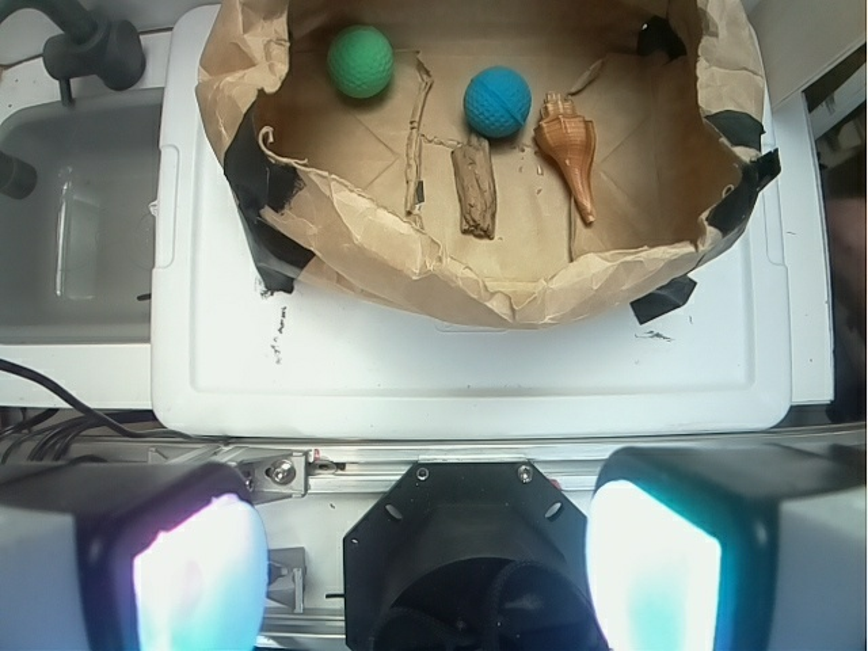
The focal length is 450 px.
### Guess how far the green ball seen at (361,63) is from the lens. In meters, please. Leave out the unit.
0.258

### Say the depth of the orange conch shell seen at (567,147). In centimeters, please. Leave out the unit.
26.6

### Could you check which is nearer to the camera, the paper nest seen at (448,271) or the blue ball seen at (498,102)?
paper nest

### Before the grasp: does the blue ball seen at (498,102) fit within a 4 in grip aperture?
Yep

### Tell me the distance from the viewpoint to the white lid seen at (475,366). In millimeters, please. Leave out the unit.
276

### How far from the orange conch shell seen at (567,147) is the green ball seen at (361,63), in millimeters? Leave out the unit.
133

